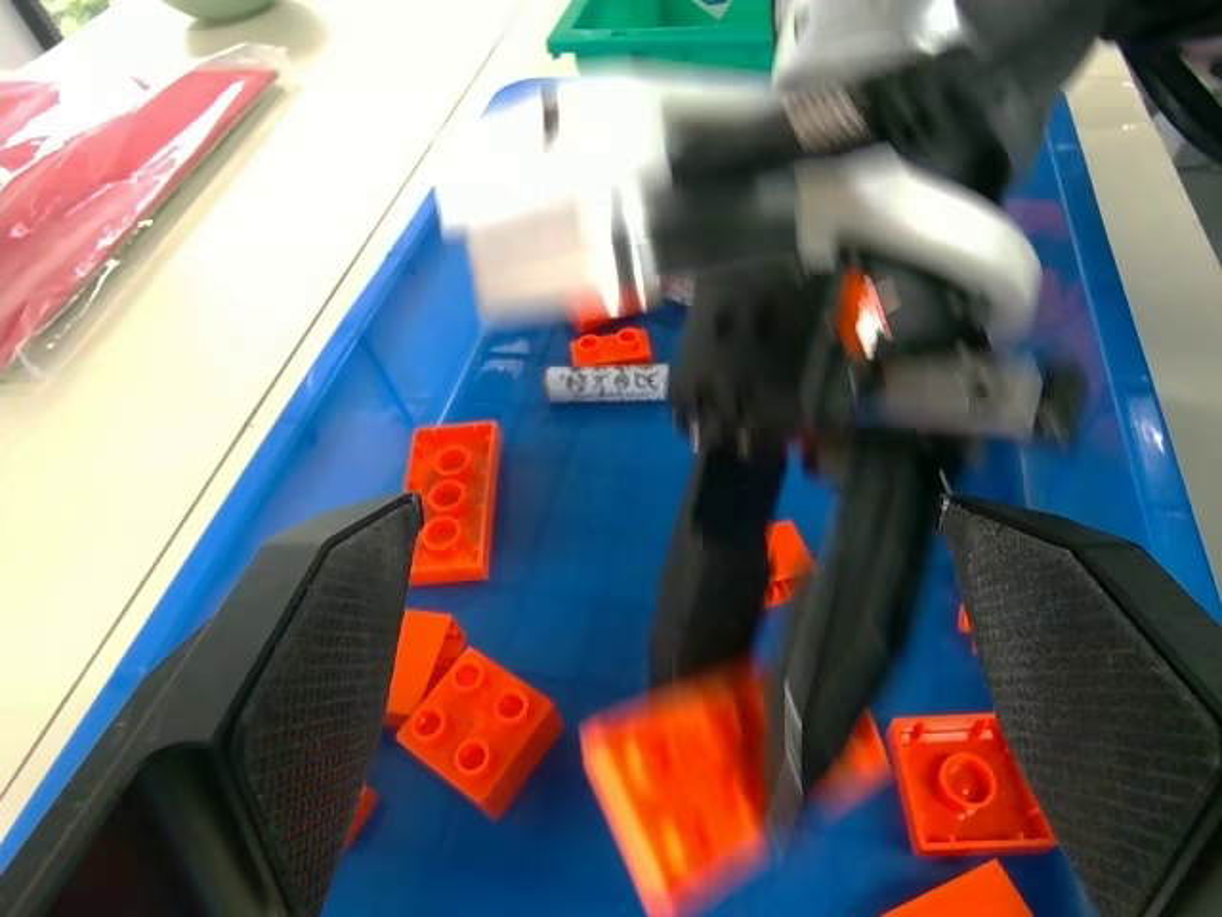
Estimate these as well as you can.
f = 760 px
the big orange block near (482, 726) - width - 0.033m.
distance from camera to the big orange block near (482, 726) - 0.192m.
